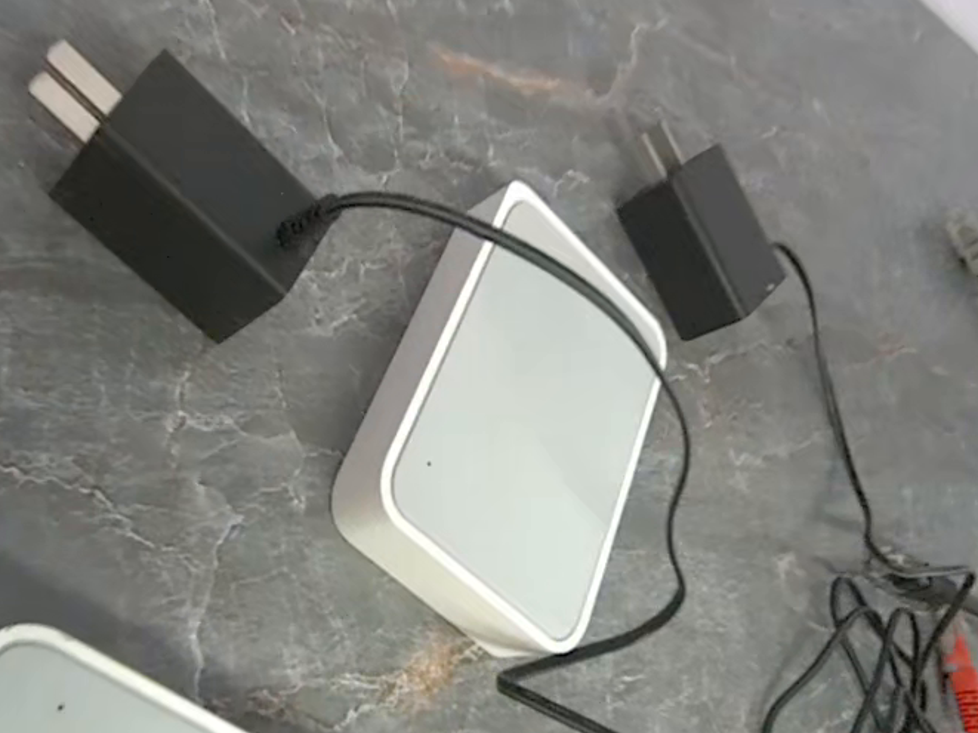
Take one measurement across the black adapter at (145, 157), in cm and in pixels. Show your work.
Physical span ≈ 6.7 cm
Edge pixels: (48, 65), (287, 292)
Span in pixels = √((287 − 48)² + (292 − 65)²) = 330 px
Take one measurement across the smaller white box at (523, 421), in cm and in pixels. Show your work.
Physical span ≈ 9.2 cm
Edge pixels: (435, 607), (583, 298)
Span in pixels = √((583 − 435)² + (607 − 298)²) = 343 px
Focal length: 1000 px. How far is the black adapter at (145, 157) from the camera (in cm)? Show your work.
Distance from the camera = focal length × physical span / span in pixels = 1000 × 6.7 / 330 = 20.3 cm
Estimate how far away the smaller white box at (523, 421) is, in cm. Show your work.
Distance from the camera = focal length × physical span / span in pixels = 1000 × 9.2 / 343 = 26.8 cm
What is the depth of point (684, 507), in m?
0.321
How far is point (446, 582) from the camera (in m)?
0.238
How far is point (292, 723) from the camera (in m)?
0.226
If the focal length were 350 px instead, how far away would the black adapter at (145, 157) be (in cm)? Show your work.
Distance from the camera = focal length × physical span / span in pixels = 350 × 6.7 / 330 = 7.1 cm
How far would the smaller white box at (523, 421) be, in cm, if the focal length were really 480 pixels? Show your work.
Distance from the camera = focal length × physical span / span in pixels = 480 × 9.2 / 343 = 12.9 cm
